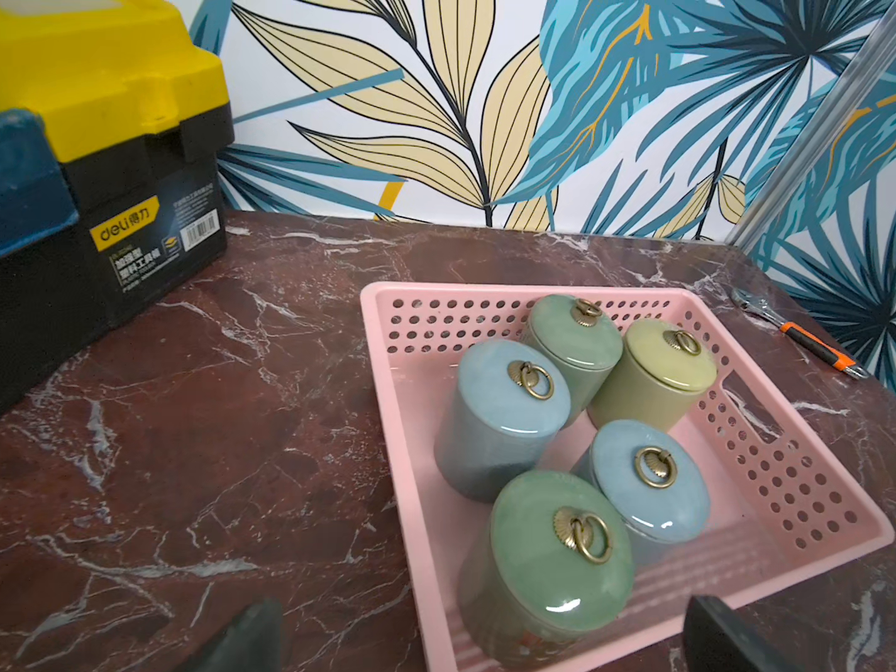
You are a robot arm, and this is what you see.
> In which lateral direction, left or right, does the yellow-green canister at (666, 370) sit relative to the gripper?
Right, judging by the image.
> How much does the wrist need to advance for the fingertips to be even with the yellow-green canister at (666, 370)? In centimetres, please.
Approx. 23.7cm.
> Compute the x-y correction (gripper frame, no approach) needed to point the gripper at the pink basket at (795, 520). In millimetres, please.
Move the gripper 260mm right and 171mm down.
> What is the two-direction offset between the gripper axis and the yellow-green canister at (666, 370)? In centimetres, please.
It's 14.5cm right and 6.0cm down.
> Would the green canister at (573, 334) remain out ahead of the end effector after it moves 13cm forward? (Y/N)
Y
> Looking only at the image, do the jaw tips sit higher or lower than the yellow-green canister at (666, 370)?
The jaw tips are lower in the image.
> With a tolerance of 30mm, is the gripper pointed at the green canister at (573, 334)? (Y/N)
N
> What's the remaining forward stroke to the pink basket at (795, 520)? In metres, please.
0.199m in the pointing direction.
